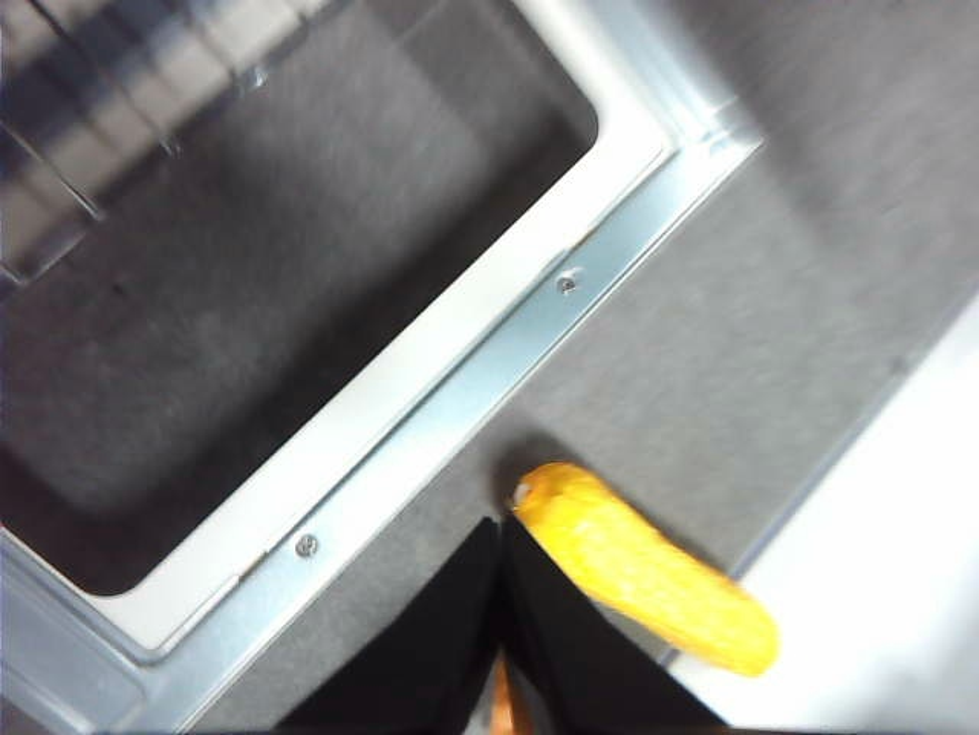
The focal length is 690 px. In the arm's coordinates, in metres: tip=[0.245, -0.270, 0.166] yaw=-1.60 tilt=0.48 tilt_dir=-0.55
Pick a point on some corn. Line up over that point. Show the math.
Corn: pixel (649, 565)
Going straight down, the gripper lands at: (424, 476)
Error right in the picture ≈ 0.087 m
Error up in the picture ≈ -0.037 m
Picture right, in the arm's axes = (cos(yaw), sin(yaw)) = (cos(-1.60), sin(-1.60)) = (-0.029, -1.000)
Picture up, in the arm's axes = (-sin(yaw), cos(yaw)) = (1.000, -0.029)
Move = error right × picture right + error up × picture up = 0.087 × (-0.029, -1.000) + (-0.037) × (1.000, -0.029) = (-0.040, -0.086) m
Target = tip + move = (0.245, -0.270) + (-0.040, -0.086) = (0.205, -0.356) m
Length of the move = √((-0.040)² + (-0.086)²) = 0.095 m
Lined up to begin with (within 0.02 m)? 0.095 ≥ 0.02, so no
